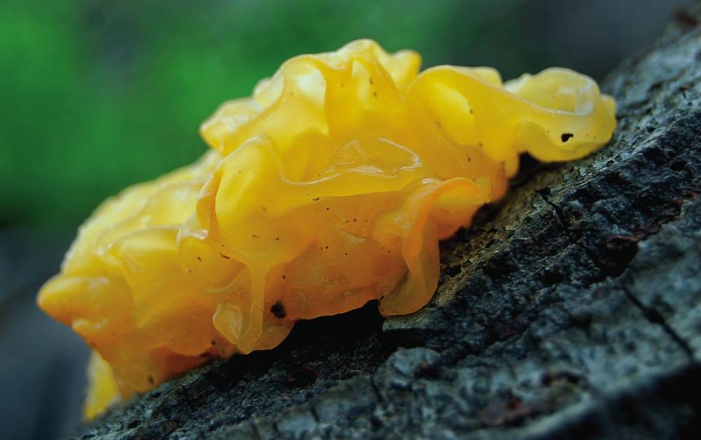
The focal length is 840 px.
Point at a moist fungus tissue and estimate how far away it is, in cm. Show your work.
Pixel: (307, 208)
Edges: (71, 326), (589, 77)
Apparent span = sqrt((589 - 71)**2 + (326 - 77)**2) = 575 px
Real span ~ 4.5 cm
Distance = focal length * real span / apparent span = 840 * 4.5 / 575 = 6.6 cm
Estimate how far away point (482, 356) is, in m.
0.053
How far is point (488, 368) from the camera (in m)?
0.052
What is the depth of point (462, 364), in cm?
5.3
